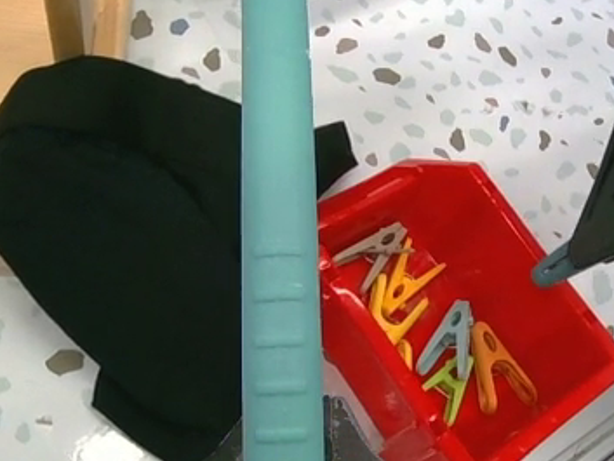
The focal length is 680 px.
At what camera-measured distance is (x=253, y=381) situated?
8.8cm

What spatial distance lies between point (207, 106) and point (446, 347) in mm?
194

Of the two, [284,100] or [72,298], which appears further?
[72,298]

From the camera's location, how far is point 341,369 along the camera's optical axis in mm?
375

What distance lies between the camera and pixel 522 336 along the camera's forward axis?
15.40 inches

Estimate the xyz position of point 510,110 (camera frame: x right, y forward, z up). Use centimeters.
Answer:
(15.6, 52.1, 9.1)

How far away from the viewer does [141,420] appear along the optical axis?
344 millimetres

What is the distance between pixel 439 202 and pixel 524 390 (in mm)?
123

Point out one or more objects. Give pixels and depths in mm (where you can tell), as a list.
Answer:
- underwear (124, 240): 335 mm
- hanger (277, 221)

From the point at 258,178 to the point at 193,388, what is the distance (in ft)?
0.847

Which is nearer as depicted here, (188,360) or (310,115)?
(310,115)

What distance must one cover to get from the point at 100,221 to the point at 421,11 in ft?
1.098

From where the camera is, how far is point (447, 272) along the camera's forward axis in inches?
16.64

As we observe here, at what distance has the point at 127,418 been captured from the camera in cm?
34.4

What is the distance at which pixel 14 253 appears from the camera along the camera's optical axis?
329mm

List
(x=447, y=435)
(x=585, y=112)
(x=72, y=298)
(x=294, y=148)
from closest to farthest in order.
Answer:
(x=294, y=148), (x=447, y=435), (x=72, y=298), (x=585, y=112)

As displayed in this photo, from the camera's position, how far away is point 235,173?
1.231 ft

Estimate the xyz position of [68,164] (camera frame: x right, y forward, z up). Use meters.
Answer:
(-0.116, 0.342, 0.032)
